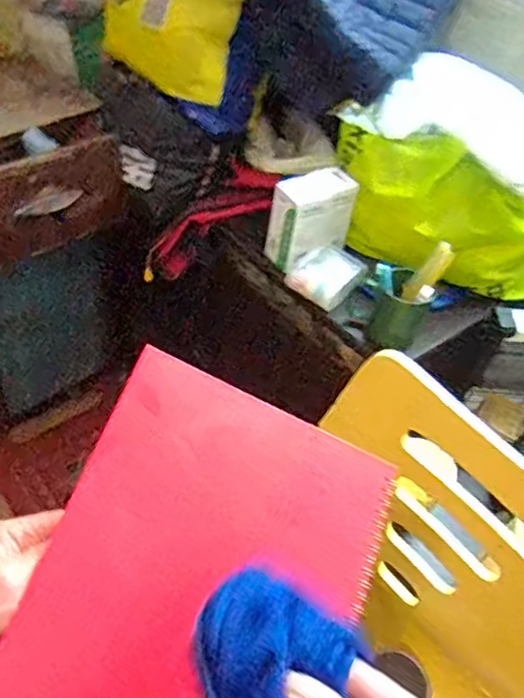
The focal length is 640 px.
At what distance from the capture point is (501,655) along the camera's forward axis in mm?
915

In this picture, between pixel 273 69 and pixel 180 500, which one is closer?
pixel 180 500

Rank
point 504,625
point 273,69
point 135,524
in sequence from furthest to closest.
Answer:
point 273,69
point 504,625
point 135,524

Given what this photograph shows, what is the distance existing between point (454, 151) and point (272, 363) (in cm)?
45.7

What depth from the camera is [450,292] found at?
3.761ft

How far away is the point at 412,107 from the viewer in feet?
3.48

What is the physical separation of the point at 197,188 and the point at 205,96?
0.17 m

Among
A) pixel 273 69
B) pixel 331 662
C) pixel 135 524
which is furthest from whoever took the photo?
pixel 273 69

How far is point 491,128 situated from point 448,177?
0.14 meters

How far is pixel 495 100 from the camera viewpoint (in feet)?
3.58

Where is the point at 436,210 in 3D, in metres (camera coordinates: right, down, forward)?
(0.268, -0.215, 1.019)

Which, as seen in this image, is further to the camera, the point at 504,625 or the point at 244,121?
the point at 244,121

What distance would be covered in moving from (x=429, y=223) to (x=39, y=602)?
85.0 centimetres

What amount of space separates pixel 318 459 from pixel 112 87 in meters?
1.01

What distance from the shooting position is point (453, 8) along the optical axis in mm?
1213

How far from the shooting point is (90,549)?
1.257 feet

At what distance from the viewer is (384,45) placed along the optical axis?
1.03 metres

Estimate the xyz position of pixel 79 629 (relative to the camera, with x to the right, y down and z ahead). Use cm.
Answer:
(-10.9, 16.7, 36.9)

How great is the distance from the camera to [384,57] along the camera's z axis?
1.04 metres

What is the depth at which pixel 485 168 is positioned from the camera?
1028 millimetres

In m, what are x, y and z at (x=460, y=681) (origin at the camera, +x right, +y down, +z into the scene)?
(0.280, 0.474, 0.932)

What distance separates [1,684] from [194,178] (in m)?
1.04

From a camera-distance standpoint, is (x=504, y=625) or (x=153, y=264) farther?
(x=153, y=264)
